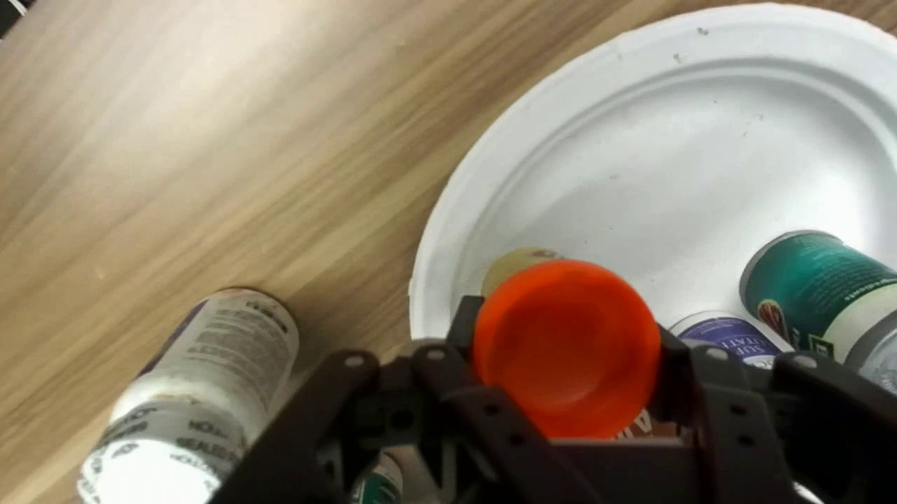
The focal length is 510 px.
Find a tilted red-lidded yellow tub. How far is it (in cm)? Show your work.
Pixel: (564, 353)
Endpoints: (474, 329), (659, 366)
Size in the image = √((659 - 474)² + (366 - 329)²) = 189 px
Physical size ≈ 5.1 cm
Depth = focal length × physical size / size in the image = 510 × 5.1 / 189 = 13.8 cm
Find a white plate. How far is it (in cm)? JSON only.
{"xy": [672, 175], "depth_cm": 19.8}
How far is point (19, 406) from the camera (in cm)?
22.9
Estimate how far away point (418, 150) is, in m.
0.192
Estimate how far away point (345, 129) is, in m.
0.188
